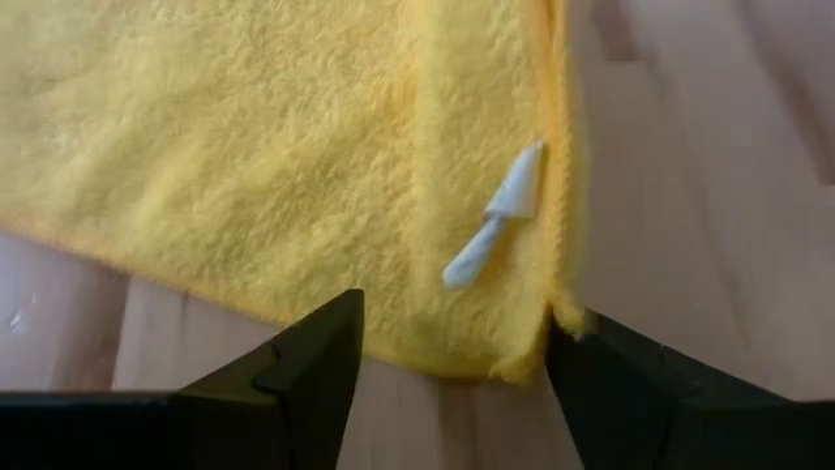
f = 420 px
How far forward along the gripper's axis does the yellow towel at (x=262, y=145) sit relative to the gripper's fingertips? approx. 0.049 meters
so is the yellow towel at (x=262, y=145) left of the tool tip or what yes
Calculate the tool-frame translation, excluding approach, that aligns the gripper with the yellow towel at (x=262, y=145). 0.064 meters to the left, 0.036 meters up
